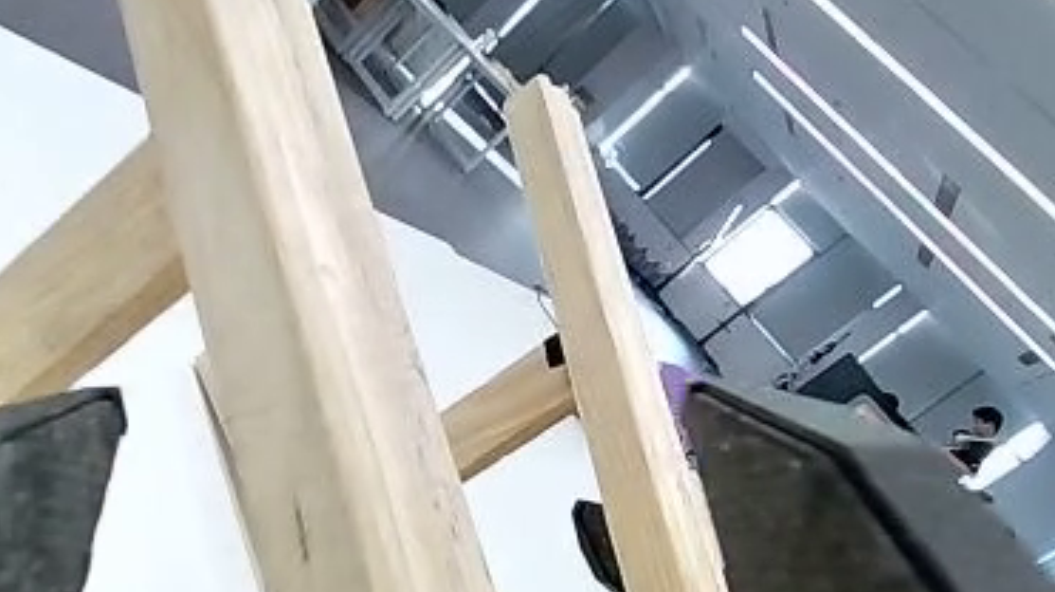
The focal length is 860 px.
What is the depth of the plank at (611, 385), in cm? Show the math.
Actual span ≈ 2.4 cm
Edges: (576, 395), (656, 373)
Apparent span = √((656 − 576)² + (395 − 373)²) = 83 px
Depth = focal length × actual span ÷ apparent span = 860 × 2.4 ÷ 83 = 24.9 cm
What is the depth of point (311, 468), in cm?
10.4
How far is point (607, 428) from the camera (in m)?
0.251
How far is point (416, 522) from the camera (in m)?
0.103
